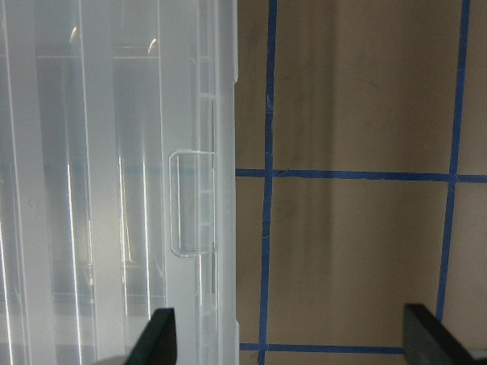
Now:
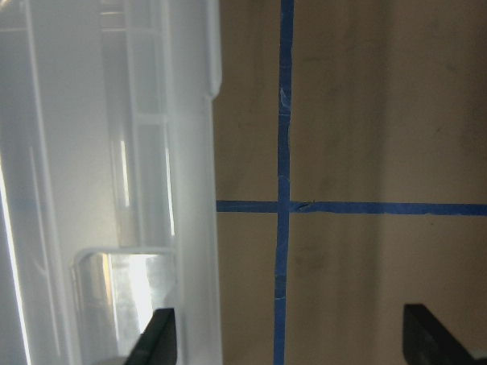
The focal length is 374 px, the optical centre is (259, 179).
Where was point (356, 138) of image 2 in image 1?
[315, 128]
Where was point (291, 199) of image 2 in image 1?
[274, 168]
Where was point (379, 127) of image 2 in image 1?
[329, 121]
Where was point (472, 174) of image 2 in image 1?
[390, 152]
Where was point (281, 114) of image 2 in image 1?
[267, 112]
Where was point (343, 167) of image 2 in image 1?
[307, 147]
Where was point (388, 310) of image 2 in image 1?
[339, 246]
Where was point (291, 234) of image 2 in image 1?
[273, 192]
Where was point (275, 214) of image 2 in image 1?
[263, 178]
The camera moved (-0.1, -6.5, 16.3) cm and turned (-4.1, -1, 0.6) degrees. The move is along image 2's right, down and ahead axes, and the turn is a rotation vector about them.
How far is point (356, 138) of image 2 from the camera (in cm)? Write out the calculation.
Same point in image 1: (315, 128)
Lens distortion: small
With the camera's turn undone = (315, 128) rotated by (4.1, 1, -0.6) degrees = (322, 100)
Shift in y = 100 - 138 = -38 px
Pixels from centre = 100 - 179 = -79 px
Depth = (focal length · move down - pixels from centre · move ahead) / shift = (374 · (-6.5) - (-79) · 16.3) / (-38) = (-2431 - (-1287.7)) / (-38) = -1143.3 / (-38) = 30.1 cm
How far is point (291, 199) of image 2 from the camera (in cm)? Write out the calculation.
Same point in image 1: (274, 168)
Lens distortion: small
With the camera's turn undone = (274, 168) rotated by (4.1, 1, -0.6) degrees = (280, 141)
Shift in y = 141 - 199 = -58 px
Pixels from centre = 141 - 179 = -38 px
Depth = (focal length · move down - pixels from centre · move ahead) / shift = (374 · (-6.5) - (-38) · 16.3) / (-58) = (-2431 - (-619.4)) / (-58) = -1811.6 / (-58) = 31.2 cm
